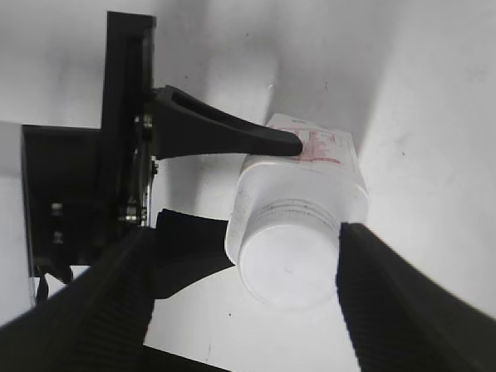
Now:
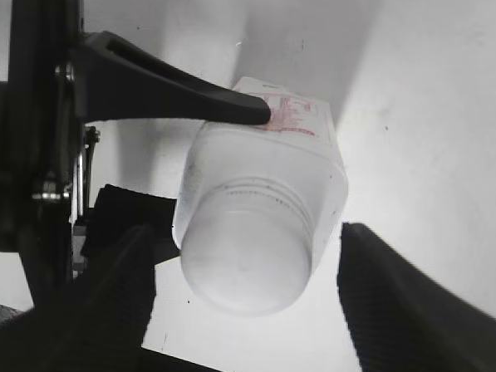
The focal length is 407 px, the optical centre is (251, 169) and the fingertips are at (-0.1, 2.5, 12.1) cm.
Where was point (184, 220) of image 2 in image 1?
[236, 236]
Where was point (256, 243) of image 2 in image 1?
[297, 251]
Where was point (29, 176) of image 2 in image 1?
[115, 202]
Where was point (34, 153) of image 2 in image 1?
[118, 183]
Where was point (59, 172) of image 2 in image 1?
[138, 198]
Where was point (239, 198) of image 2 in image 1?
[282, 216]
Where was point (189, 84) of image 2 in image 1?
[235, 125]
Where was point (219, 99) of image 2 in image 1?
[259, 136]
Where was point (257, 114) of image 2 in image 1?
[291, 146]
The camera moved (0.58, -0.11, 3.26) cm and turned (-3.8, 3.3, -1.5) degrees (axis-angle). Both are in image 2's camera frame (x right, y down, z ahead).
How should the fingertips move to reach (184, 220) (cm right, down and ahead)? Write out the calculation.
Match in image 1: (236, 236)
Lens distortion: small
Without the rotation = (236, 236) rotated by (3.8, -3.3, 1.5) degrees = (211, 208)
Parallax in x = 211 - 184 = 27 px
Pixels from centre = 211 - 251 = -40 px
Depth = (focal length * move right - pixels from centre * move ahead) / parallax = (407 * 0.58 - (-40) * 3.26) / 27 = (236.06 - (-130.4)) / 27 = 366.46 / 27 = 13.6 cm
Right of the camera = (x - centre x) * depth / focal length = (184 - 251) * 13.6 / 407 = -2.2 cm
Down from the camera = (y - centre y) * depth / focal length = (220 - 169) * 13.6 / 407 = 1.7 cm
From the fingertips = (right, down, depth) - fingertips = (-2.2, 1.7, 13.6) - (-0.1, 2.5, 12.1) = (-2.1, -0.8, 1.5) cm
If I closed now, would that point be between the fingertips? no
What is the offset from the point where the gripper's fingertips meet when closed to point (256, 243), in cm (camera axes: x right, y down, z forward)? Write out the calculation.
Match in image 1: (297, 251)
Lens distortion: small
Without the rotation = (297, 251) rotated by (3.8, -3.3, 1.5) degrees = (271, 224)
Parallax in y = 224 - 243 = -19 px
Pixels from centre = 224 - 169 = 55 px
Depth = (focal length * move down - pixels from centre * move ahead) / parallax = (407 * (-0.11) - 55 * 3.26) / (-19) = (-44.77 - 179.3) / (-19) = -224.07 / (-19) = 11.8 cm
Right of the camera = (x - centre x) * depth / focal length = (256 - 251) * 11.8 / 407 = 0.1 cm
Down from the camera = (y - centre y) * depth / focal length = (243 - 169) * 11.8 / 407 = 2.1 cm
From the fingertips = (right, down, depth) - fingertips = (0.1, 2.1, 11.8) - (-0.1, 2.5, 12.1) = (0.2, -0.4, -0.3) cm
If I closed now, would that point be between the fingertips? yes
